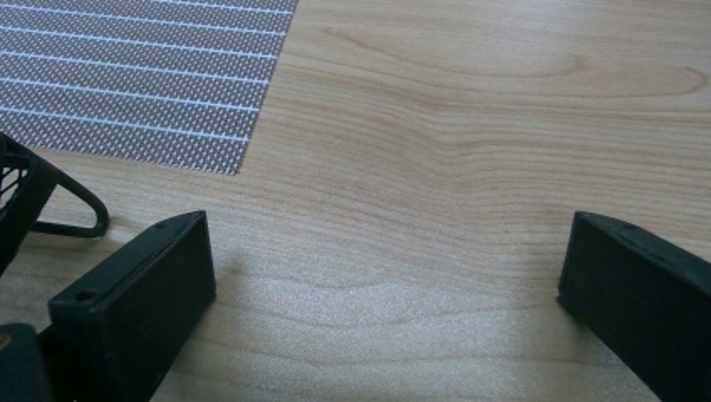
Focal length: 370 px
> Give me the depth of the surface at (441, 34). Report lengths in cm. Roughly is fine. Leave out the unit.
14
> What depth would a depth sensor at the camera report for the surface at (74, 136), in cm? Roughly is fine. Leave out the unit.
12
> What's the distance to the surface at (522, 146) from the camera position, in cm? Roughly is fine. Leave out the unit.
12
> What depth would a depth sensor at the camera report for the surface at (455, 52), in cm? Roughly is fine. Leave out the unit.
14
